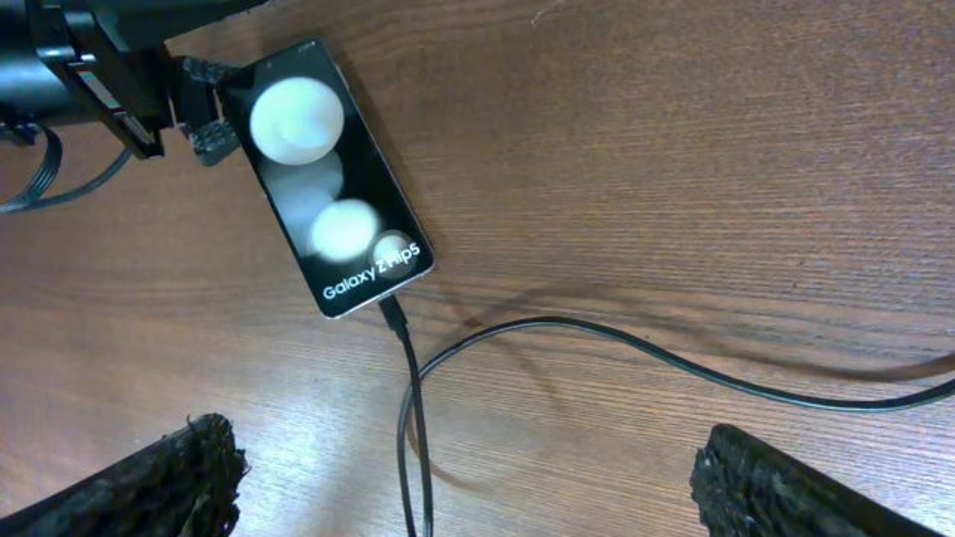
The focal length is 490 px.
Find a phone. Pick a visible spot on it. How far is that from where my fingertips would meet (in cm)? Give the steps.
Where the fingertips would meet: at (472, 444), depth ≈ 9.5 cm
Phone: at (352, 231), depth ≈ 28.0 cm
Forward = object depth - fingertip depth = 28.0 - 9.5 = 18.5 cm
Right of the fingertips ≈ -6.9 cm
Down from the fingertips ≈ -5.5 cm
Straight-line distance = √(forward² + right² + down²) = √(18.5² + (-6.9)² + (-5.5)²) = 20.5 cm
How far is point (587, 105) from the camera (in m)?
0.233
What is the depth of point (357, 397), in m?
0.322
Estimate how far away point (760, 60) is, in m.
0.198
